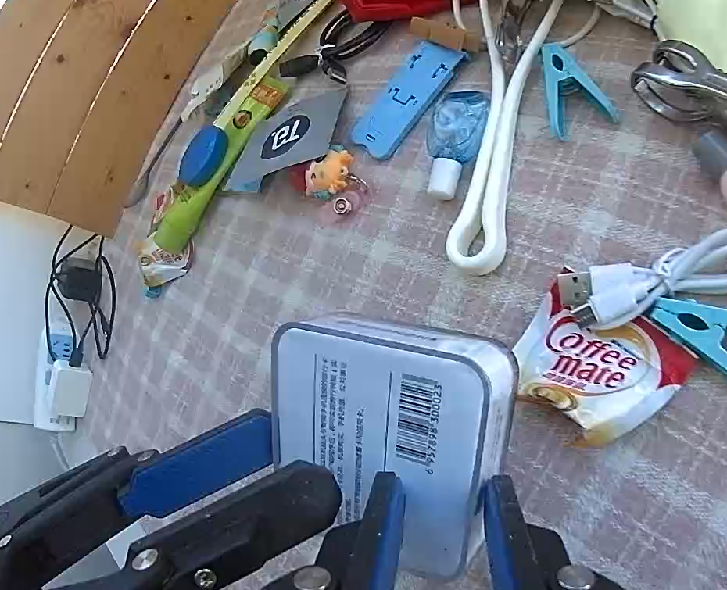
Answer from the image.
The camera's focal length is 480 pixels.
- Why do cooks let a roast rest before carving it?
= Resting helps the meat hold on to its juices when it is sliced.
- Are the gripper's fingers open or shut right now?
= Open, with a gap between them
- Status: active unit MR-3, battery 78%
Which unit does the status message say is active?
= MR-3
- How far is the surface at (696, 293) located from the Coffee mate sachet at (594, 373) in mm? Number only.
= 48
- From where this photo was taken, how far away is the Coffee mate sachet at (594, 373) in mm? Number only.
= 149
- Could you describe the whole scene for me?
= A pale checked cloth is scattered with odds and ends, including cables, light blue clips, scissors, a small bottle with a white cap and a green packet. Black and blue gripper fingers reach in from the bottom near a clear case with a printed label. Wooden boards and a white power strip with plugs and black cords are off to the left.
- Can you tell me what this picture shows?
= A gripper with black and blue fingers is at a clear plastic case with a barcode label, on a checked cloth strewn with small household items.
